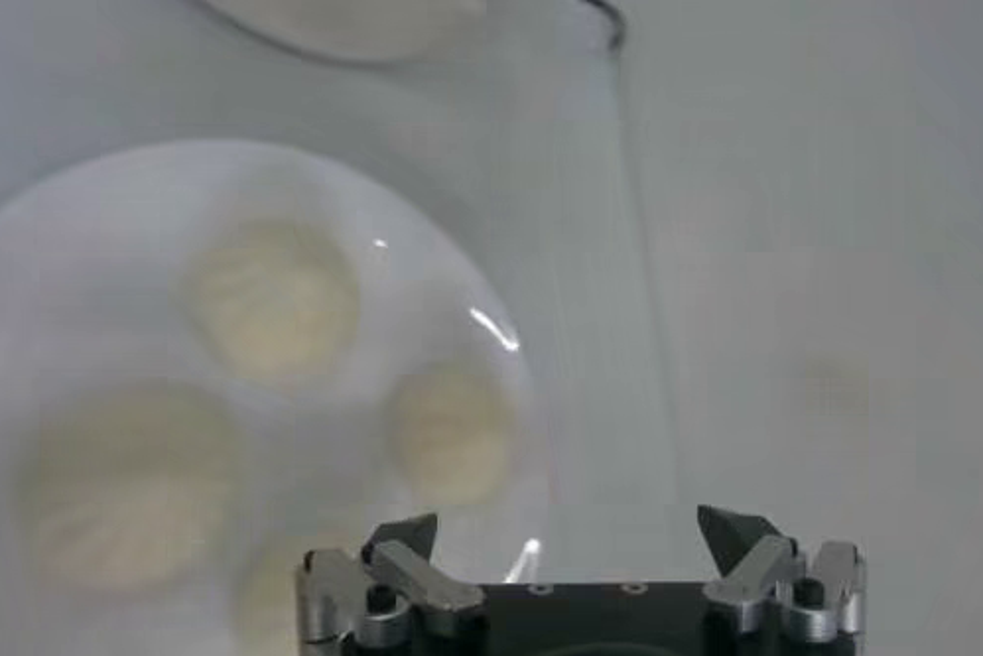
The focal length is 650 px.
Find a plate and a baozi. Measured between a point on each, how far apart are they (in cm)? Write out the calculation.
Plate: at (24, 296), depth ≈ 25.3 cm
Baozi: at (274, 298), depth ≈ 33.7 cm
Difference in the image plane ≈ 6.6 cm
Depth difference = 33.7 − 25.3 = 8.4 cm
Total distance = √(difference in the image plane² + depth difference²) = √(6.6² + 8.4²) = 10.7 cm
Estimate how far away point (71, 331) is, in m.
0.268
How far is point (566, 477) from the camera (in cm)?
46.9
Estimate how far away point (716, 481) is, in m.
0.557
